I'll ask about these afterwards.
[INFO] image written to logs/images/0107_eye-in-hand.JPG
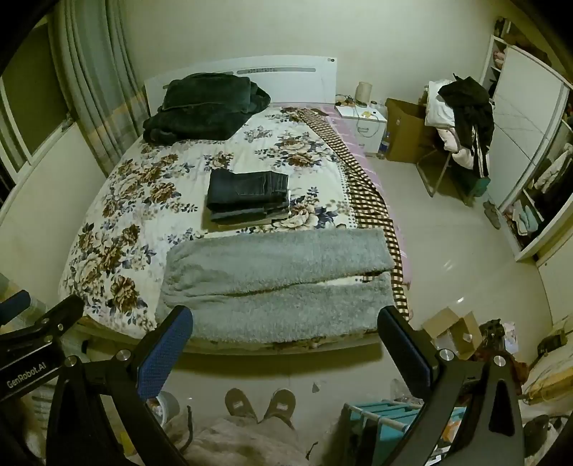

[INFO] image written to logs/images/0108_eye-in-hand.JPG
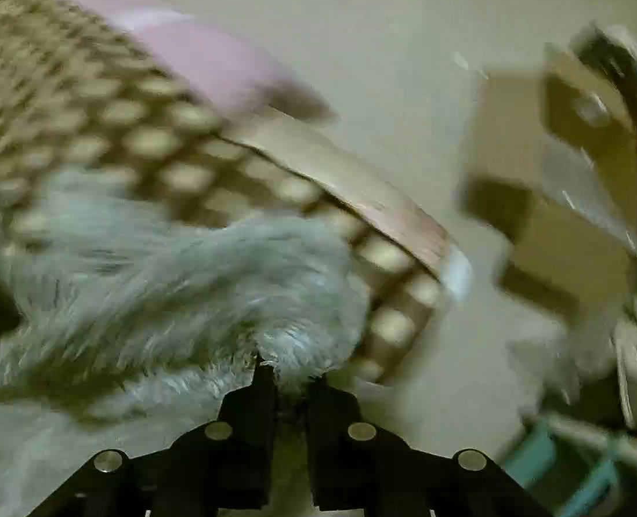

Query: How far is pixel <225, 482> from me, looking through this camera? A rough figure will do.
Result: 62 millimetres.
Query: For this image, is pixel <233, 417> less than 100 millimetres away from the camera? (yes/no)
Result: Yes.
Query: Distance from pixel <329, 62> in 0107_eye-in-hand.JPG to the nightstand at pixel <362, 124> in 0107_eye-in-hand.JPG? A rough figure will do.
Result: 686 millimetres.
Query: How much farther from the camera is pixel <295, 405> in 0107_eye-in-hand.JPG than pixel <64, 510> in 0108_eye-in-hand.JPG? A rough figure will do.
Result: 888 millimetres.
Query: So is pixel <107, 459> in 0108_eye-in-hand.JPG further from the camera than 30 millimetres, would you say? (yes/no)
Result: Yes.
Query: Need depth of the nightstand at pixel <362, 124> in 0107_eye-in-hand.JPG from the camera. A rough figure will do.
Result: 1751 millimetres.
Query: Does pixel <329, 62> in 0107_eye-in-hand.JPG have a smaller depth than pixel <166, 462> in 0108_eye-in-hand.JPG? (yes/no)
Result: No.
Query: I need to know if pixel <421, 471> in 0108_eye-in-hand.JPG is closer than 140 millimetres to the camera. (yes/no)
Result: Yes.
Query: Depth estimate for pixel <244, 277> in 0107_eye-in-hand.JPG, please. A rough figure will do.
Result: 784 millimetres.
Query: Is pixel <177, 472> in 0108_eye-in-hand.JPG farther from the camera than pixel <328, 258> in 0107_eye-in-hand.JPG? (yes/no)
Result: No.
